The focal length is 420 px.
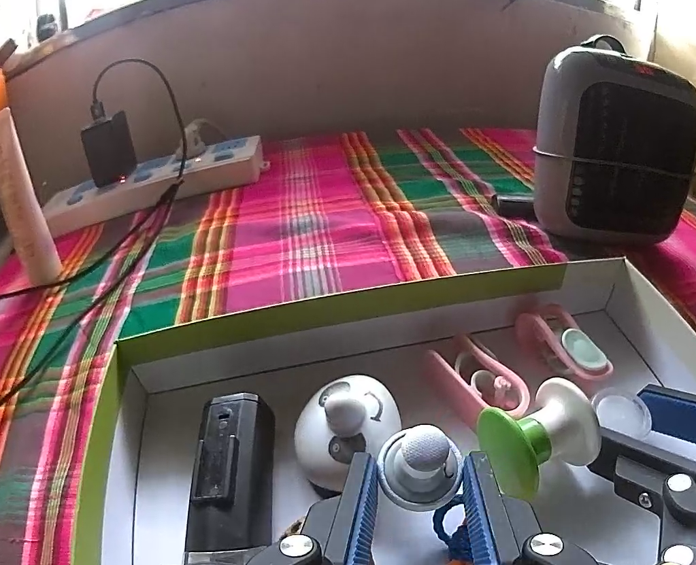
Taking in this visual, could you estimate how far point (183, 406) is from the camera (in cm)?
17.0

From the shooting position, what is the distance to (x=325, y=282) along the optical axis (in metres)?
0.23

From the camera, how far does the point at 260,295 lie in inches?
8.96

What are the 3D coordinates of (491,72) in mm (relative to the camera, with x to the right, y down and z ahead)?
(176, -292, 493)

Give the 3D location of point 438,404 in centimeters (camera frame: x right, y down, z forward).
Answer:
(3.6, 4.8, 15.9)

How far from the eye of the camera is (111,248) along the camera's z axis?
0.31 meters

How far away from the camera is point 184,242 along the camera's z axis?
0.952 feet

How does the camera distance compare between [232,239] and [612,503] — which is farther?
[232,239]

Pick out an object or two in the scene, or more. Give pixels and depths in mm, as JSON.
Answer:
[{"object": "round grey knobbed gadget", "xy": [419, 466], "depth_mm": 97}]

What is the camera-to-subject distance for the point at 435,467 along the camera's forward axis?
96 millimetres

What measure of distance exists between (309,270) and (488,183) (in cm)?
18.2

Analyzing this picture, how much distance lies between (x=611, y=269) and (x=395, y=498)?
0.508 feet

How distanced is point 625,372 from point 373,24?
0.47m

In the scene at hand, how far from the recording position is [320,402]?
144mm

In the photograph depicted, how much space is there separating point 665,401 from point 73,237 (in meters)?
0.46

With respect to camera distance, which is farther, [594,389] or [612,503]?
[594,389]

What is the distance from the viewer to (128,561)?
0.355 ft

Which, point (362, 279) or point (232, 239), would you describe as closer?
point (362, 279)
